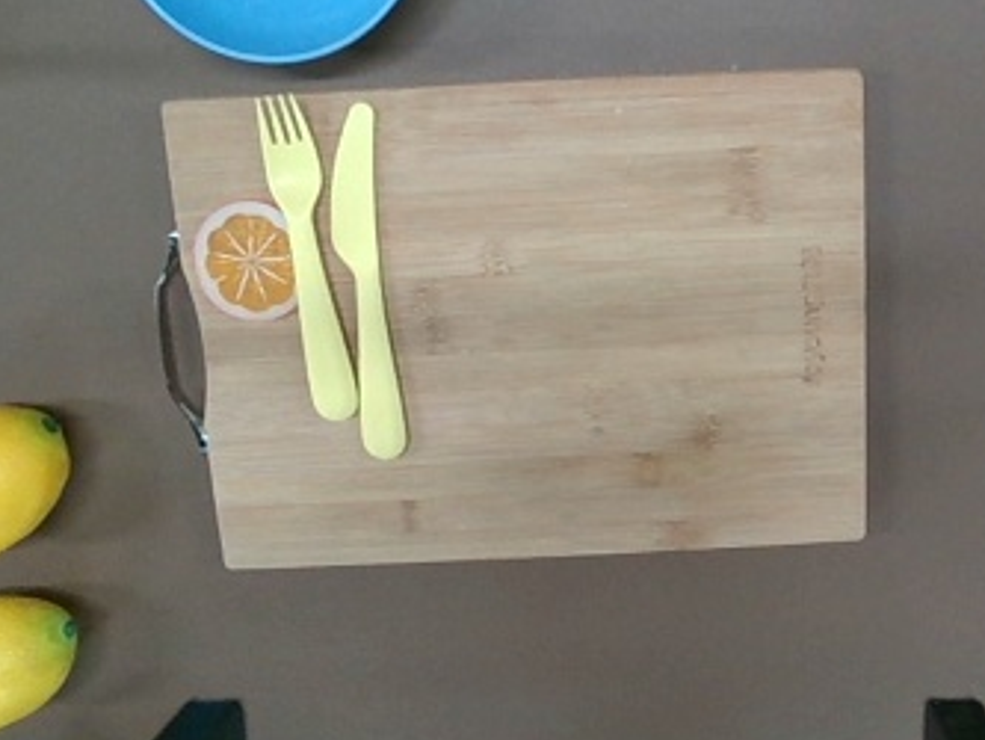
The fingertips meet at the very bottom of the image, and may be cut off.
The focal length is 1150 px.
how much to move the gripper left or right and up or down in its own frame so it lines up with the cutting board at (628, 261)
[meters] Move 0.006 m to the left and 0.042 m up.
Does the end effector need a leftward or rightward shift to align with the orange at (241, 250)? Pretty sure it's left.
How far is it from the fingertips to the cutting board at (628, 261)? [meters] It's 0.395 m.
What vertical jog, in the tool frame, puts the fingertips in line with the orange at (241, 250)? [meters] The gripper's vertical error to the orange at (241, 250), expressed in its own frame, is 0.048 m up.
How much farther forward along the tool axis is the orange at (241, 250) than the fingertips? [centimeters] It's 38.4 cm.
